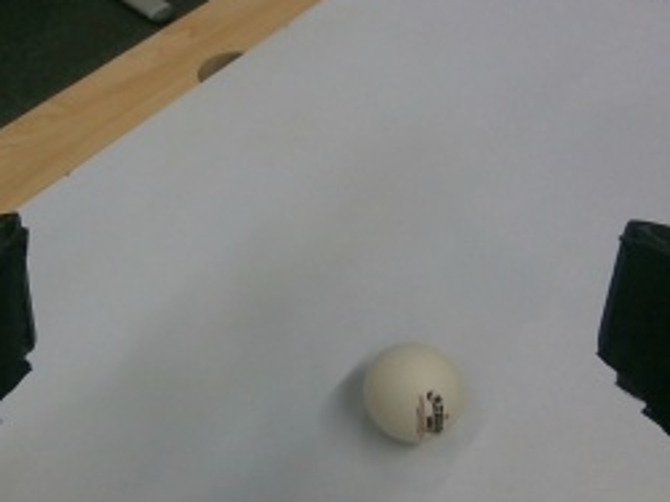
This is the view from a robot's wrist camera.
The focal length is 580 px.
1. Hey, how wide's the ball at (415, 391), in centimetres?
My estimate is 3.6 centimetres.
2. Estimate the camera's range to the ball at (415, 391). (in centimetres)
It's about 22.4 centimetres away.
